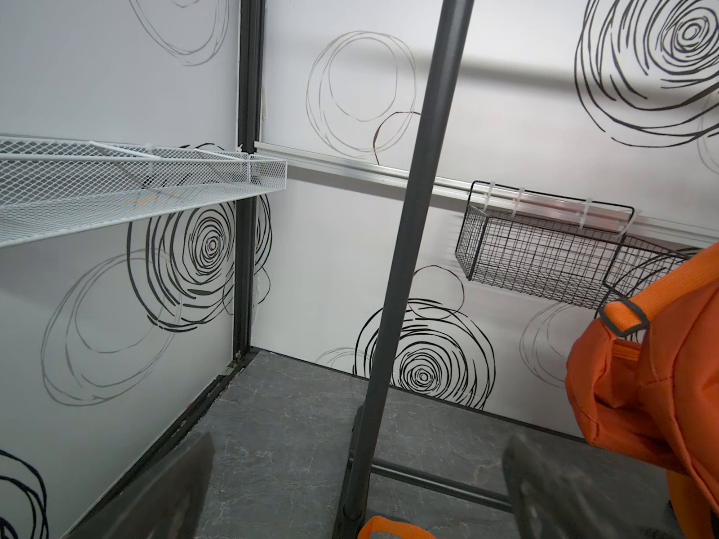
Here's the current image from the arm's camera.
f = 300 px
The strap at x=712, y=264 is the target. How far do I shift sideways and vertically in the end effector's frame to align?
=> Move the gripper 13.0 in right and 1.2 in down.
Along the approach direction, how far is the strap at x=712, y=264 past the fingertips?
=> The strap at x=712, y=264: 7.4 in.
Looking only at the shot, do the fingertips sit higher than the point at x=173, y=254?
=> No.
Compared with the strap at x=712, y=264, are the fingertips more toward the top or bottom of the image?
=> The fingertips are closer to the bottom edge than the strap at x=712, y=264.
